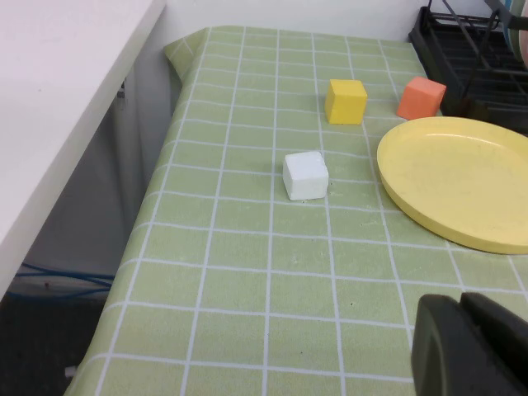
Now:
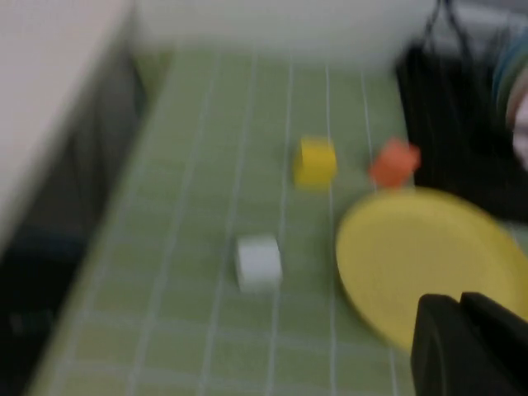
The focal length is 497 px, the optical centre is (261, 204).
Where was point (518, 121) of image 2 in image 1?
out of view
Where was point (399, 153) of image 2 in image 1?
[426, 81]
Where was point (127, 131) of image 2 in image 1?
[165, 135]
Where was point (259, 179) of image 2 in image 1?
[295, 116]
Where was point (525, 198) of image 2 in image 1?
out of view
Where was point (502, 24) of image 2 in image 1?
out of view
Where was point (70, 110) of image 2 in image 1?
[120, 66]
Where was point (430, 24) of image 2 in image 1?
out of view
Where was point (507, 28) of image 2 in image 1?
out of view
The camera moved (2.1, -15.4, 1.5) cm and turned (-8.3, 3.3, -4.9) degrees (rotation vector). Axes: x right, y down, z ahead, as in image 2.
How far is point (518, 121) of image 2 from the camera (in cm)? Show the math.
Same point in image 1: out of view, so can't triangulate
Depth by eye ≈ 55.4 cm
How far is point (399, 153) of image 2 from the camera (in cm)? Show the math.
Same point in image 1: (426, 81)
Lens distortion: small
Corrected for the turn = (426, 81) rotated by (8.3, -3.3, 4.9) degrees = (415, 18)
Parallax in y = 18 - 153 = -135 px
Pixels from centre = 18 - 204 = -186 px
Depth = (focal length · move down - pixels from centre · move ahead) / parallax = (497 · (-15.4) - (-186) · 1.5) / (-135) = (-7653.8 - (-279)) / (-135) = -7374.8 / (-135) = 54.6 cm
